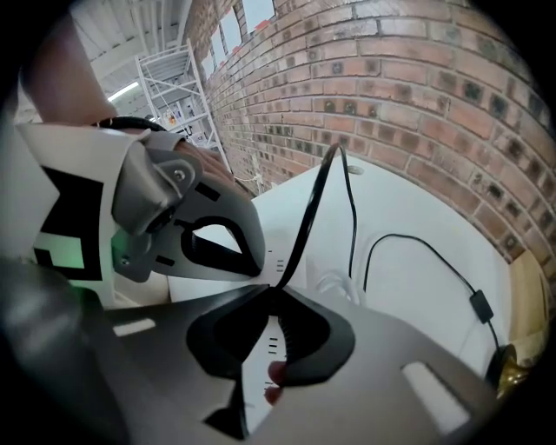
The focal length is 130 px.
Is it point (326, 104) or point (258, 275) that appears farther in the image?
point (326, 104)

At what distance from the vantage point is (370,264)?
6.25 inches

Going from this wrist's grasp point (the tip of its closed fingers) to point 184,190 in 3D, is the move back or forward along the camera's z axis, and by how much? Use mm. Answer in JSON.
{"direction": "back", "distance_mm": 47}

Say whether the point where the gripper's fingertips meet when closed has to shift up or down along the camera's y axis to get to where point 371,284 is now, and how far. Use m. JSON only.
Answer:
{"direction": "down", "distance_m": 0.032}

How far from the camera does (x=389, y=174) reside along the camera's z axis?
0.302 meters

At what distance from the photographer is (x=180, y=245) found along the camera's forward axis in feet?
0.268

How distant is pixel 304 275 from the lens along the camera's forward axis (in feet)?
0.483

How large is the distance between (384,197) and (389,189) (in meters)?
0.050

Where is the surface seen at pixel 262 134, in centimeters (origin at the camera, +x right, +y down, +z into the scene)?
(-8.6, -54.4, 73.6)

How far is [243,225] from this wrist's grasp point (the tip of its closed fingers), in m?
0.053

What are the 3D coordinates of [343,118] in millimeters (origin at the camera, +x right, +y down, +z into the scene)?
(219, -332, 335)

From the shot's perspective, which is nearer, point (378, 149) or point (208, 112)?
point (378, 149)

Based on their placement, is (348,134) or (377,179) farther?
(348,134)

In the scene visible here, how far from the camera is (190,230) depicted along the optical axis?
0.273ft

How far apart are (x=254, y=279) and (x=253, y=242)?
0.059 m

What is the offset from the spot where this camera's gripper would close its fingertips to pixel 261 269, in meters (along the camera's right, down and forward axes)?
(-0.010, 0.004, 0.038)

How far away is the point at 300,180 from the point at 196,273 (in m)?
0.299

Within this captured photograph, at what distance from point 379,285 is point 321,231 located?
4.62 inches

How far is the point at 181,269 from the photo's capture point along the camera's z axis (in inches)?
3.54

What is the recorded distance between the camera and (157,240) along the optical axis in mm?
70

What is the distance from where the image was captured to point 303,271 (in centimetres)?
14.9

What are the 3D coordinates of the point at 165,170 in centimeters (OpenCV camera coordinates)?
(-5.4, -2.4, 5.0)

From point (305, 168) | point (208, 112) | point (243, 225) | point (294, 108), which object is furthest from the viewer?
point (208, 112)

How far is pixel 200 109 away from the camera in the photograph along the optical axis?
1413 millimetres

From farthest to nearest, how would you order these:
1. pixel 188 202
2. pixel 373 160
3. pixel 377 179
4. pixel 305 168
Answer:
1. pixel 305 168
2. pixel 373 160
3. pixel 377 179
4. pixel 188 202

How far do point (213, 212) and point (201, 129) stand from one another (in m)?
2.497

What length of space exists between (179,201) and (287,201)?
0.231m
